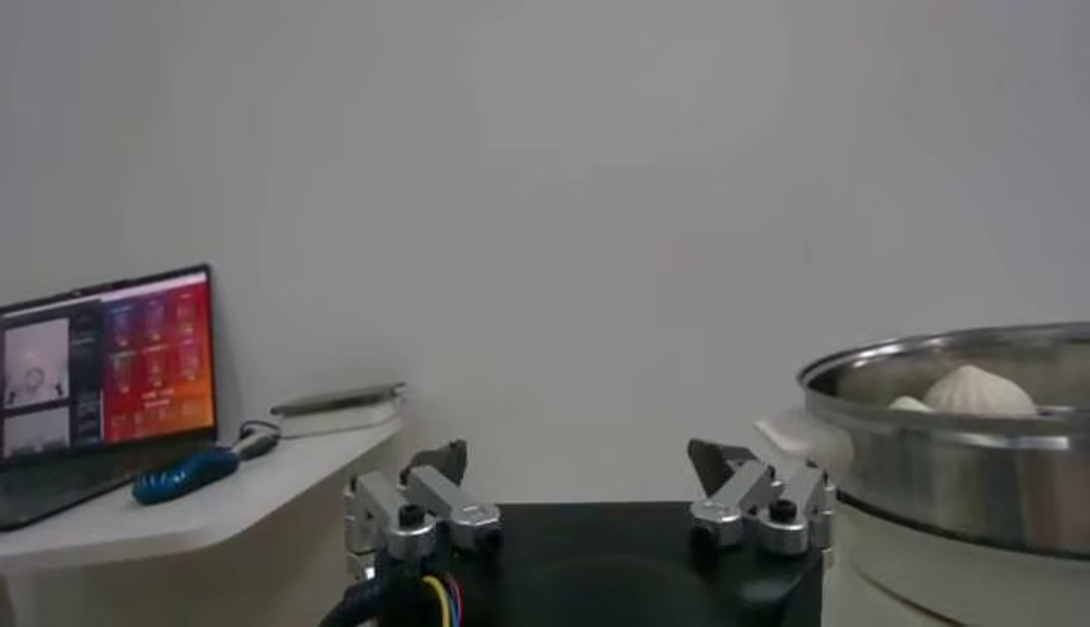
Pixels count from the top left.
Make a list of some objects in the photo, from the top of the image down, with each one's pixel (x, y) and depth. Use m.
- laptop: [106, 385]; 0.744 m
- stainless steel steamer pot: [1015, 484]; 0.281 m
- white electric cooker: [940, 518]; 0.308 m

